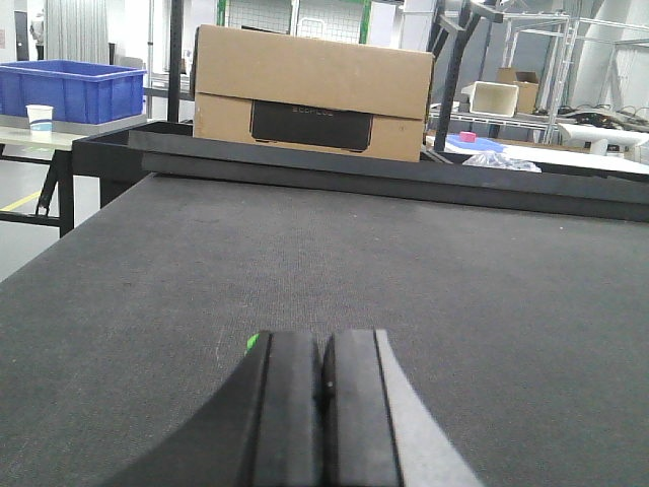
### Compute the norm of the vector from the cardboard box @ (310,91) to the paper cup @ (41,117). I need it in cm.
79.7

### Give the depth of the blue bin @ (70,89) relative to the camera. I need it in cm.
136.9

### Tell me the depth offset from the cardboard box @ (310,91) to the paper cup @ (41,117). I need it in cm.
37.2

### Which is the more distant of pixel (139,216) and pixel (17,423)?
pixel (139,216)

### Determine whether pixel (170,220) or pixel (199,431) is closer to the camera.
pixel (199,431)

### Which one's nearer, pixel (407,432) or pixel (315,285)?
pixel (407,432)

